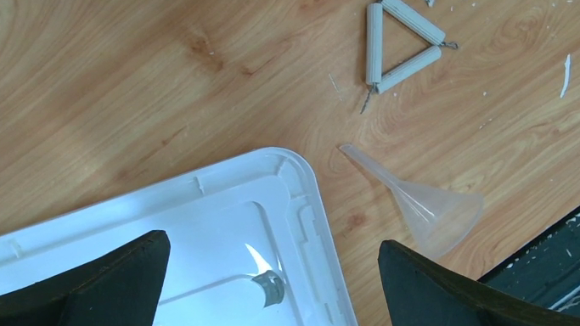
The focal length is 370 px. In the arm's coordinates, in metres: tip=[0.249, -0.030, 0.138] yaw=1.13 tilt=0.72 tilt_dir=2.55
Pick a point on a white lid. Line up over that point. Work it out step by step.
White lid: at (239, 211)
Spot straight below the gripper: (252, 197)
Gap right in the picture ≈ -0.009 m
Gap up in the picture ≈ -0.011 m
Picture right, in the arm's axes = (cos(yaw), sin(yaw)) = (cos(1.13), sin(1.13)) = (0.427, 0.904)
Picture up, in the arm's axes = (-sin(yaw), cos(yaw)) = (-0.904, 0.427)
Move = gap right * picture right + gap up * picture up = -0.009 * (0.427, 0.904) + (-0.011) * (-0.904, 0.427) = (0.006, -0.013) m
New position = tip + move = (0.249, -0.030) + (0.006, -0.013) = (0.255, -0.043) m
Length of the move = sqrt(0.006^2 + (-0.013)^2) = 0.014 m
Lined up to begin with (within 0.02 m)? 0.014 < 0.02, so yes
